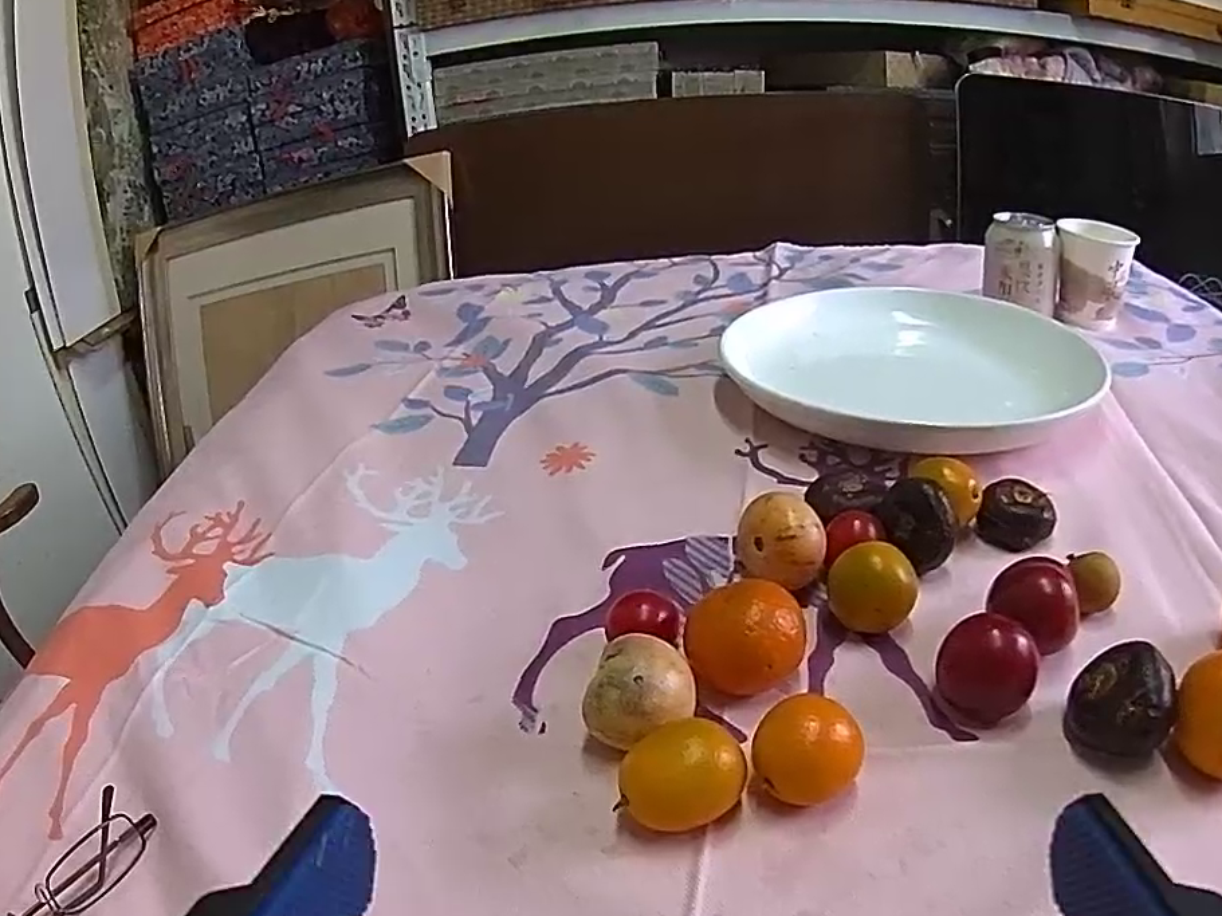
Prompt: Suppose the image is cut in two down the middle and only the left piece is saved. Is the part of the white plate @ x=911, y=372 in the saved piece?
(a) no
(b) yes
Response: a

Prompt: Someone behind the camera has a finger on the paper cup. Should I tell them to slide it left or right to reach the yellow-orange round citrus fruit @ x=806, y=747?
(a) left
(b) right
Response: a

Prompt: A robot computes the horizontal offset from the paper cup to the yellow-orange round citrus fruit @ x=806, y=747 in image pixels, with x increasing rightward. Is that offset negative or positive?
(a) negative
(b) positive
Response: a

